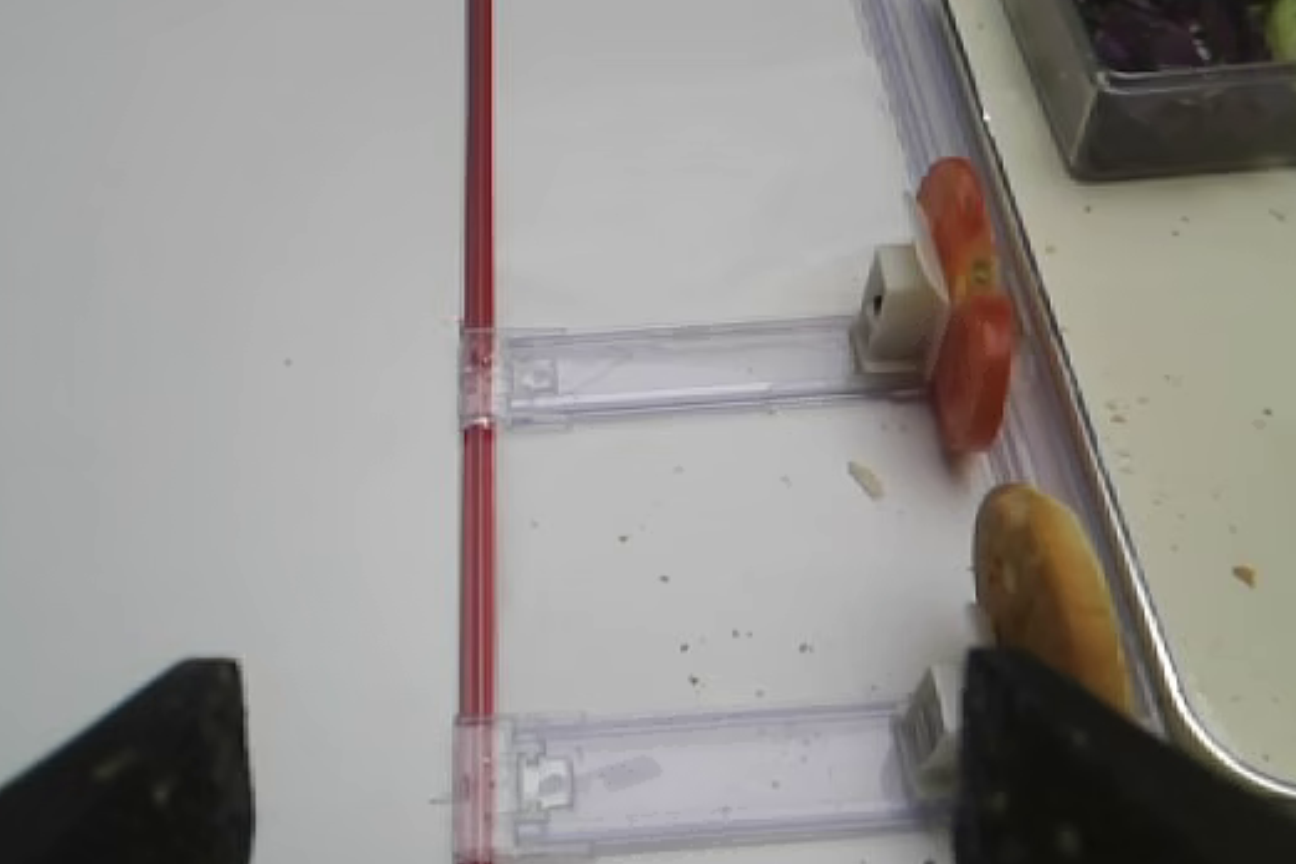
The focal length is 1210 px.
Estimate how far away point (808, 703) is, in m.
0.342
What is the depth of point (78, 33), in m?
0.519
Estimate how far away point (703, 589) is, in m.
0.362
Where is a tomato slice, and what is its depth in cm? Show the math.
Position in the image: (972, 378)
Opposite edges: (960, 454), (981, 294)
Apparent span = sqrt((981 - 960)^2 + (454 - 294)^2) = 161 px
Actual span ≈ 4.7 cm
Depth = focal length * actual span / apparent span = 1210 * 4.7 / 161 = 35.3 cm
